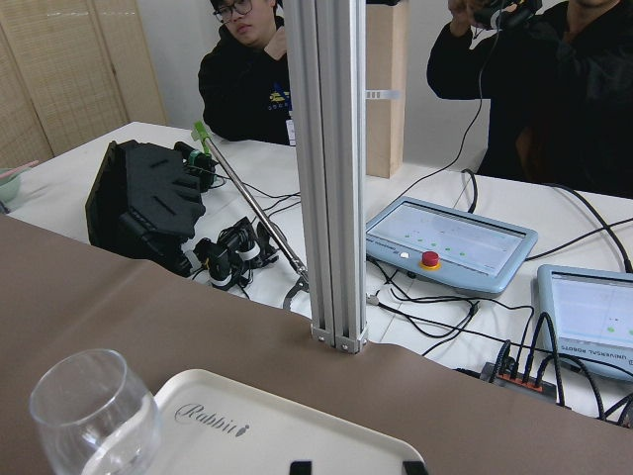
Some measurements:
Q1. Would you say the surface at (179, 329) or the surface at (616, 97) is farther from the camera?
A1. That would be the surface at (616, 97).

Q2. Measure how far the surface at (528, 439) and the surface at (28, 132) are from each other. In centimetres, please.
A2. Approximately 208.5 centimetres.

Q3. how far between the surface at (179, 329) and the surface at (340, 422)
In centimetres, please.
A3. Close to 26.6 centimetres.

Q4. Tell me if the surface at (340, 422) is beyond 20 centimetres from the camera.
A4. Yes.

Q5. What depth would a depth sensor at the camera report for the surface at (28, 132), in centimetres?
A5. Depth: 187.1 centimetres.

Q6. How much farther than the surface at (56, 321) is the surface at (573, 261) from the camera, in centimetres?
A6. Around 19.1 centimetres, I think.

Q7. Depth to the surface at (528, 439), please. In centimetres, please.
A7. I'd estimate 46.3 centimetres.

